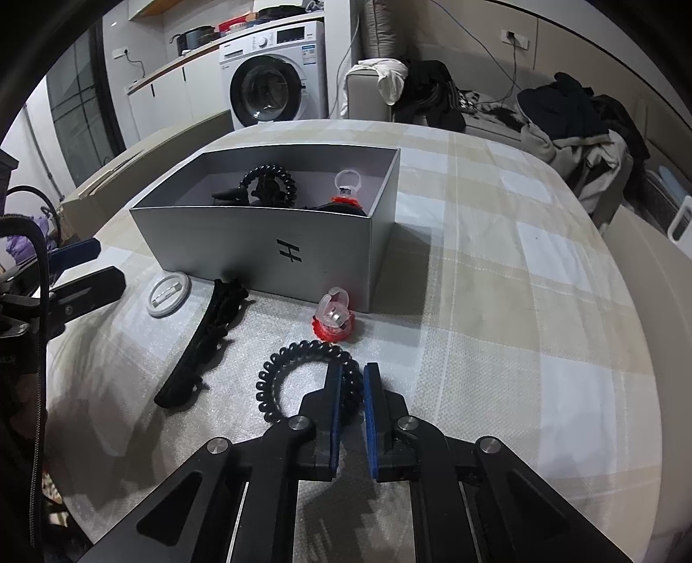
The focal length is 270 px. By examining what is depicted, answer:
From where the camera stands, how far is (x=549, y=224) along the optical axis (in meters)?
0.218

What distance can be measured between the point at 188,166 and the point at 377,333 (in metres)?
0.213

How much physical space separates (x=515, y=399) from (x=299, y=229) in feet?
0.459

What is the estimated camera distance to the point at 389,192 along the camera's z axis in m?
0.143

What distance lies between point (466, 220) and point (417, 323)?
123 mm

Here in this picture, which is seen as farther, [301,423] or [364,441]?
[364,441]

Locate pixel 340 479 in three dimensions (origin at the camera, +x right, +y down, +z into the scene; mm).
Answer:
(-6, 78, 97)

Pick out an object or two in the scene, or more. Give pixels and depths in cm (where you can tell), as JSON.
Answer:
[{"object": "black hair clip", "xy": [203, 342], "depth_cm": 13.2}, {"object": "red toy ring", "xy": [333, 318]}, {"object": "grey open box", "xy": [260, 243], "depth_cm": 13.1}, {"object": "black spiral hair tie", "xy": [303, 377]}, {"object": "white round badge", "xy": [168, 296], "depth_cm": 16.4}]

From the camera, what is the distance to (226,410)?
4.60 inches

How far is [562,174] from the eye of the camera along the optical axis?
0.746 m

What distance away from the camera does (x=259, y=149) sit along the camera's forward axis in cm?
18.4

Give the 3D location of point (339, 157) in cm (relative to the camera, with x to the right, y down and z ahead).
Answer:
(-1.1, -10.6, 17.7)

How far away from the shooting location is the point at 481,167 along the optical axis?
0.298 meters

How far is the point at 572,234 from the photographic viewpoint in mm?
210

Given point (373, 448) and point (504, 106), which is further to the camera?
point (504, 106)

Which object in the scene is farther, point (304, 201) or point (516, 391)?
point (304, 201)

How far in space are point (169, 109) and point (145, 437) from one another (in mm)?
2193

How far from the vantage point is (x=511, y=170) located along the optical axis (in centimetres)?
30.3
